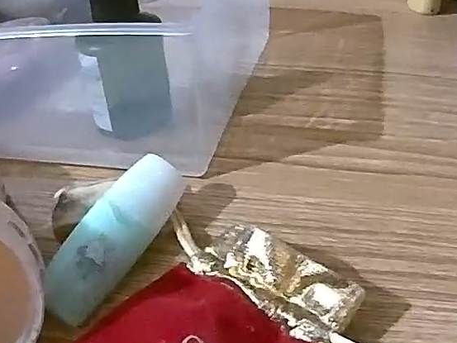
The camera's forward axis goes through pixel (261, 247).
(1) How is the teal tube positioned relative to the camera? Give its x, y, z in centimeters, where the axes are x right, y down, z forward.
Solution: [-5.1, 0.2, 17.4]
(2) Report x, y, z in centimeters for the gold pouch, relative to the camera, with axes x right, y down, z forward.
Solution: [0.7, 1.0, 15.7]
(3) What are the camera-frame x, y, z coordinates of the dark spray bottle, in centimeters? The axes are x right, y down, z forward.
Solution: [-5.1, -7.0, 18.0]
